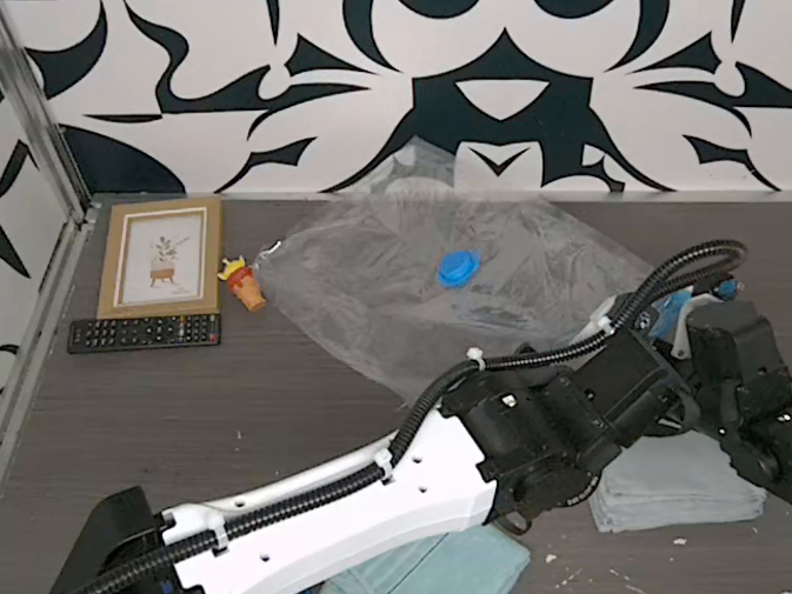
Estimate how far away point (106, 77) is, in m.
1.120
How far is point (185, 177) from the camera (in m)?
1.241
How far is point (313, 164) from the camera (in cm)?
121.5
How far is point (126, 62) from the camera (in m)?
1.100
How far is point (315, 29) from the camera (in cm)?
106.9
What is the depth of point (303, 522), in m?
0.464
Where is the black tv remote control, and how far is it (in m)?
(82, 335), 1.051 m
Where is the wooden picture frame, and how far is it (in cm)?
(162, 257), 114.5 cm
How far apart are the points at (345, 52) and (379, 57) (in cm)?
4.2
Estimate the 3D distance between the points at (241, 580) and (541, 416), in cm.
20.5
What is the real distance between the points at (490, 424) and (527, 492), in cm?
4.6
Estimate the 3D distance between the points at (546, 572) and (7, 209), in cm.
78.1
